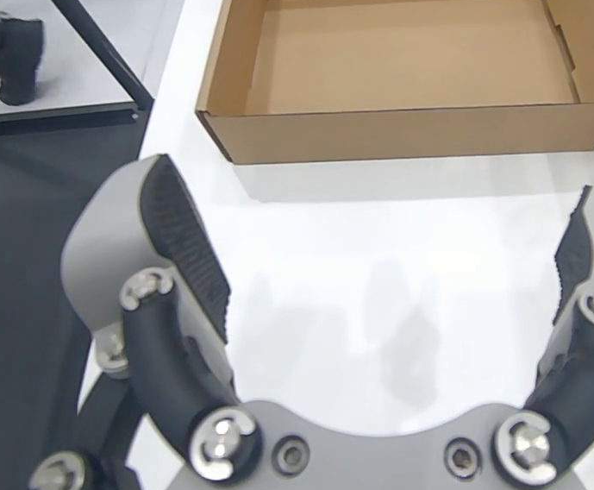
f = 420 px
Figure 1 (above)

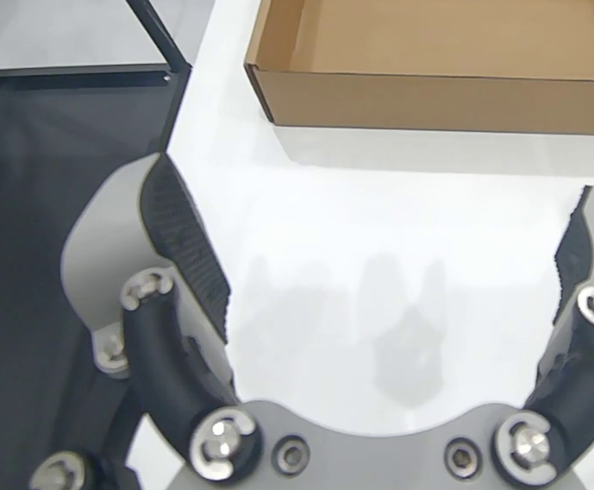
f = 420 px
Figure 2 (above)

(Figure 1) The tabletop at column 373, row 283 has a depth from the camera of 28.3 cm.
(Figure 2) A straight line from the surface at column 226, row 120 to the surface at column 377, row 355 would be 20.7 cm long.
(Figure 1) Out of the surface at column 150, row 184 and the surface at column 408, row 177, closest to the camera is the surface at column 150, row 184.
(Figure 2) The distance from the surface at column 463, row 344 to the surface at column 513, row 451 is 20.1 cm.
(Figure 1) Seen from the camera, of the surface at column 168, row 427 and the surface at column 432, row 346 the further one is the surface at column 432, row 346.
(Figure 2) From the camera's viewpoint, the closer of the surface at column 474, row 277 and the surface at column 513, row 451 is the surface at column 513, row 451.
